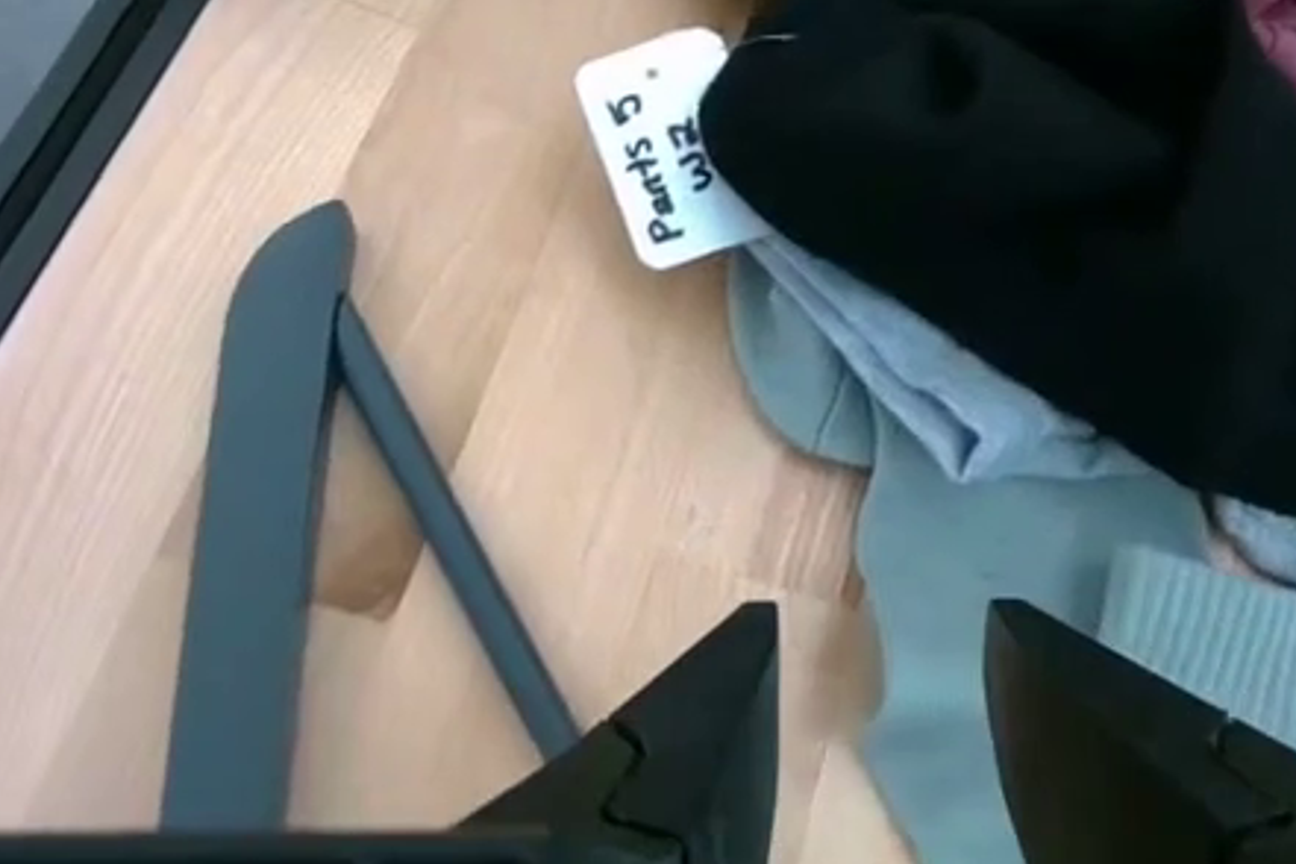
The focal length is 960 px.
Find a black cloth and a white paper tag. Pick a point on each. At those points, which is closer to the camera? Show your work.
Black cloth: at (1032, 142), depth ~ 17.3 cm
White paper tag: at (642, 86), depth ~ 21.5 cm
Compare the depths: 17.3 < 21.5
Closer: black cloth
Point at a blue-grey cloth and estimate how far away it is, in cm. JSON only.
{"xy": [1085, 545], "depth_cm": 22.6}
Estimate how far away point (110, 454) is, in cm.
19.0
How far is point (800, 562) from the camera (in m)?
0.217
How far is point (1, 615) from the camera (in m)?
0.178
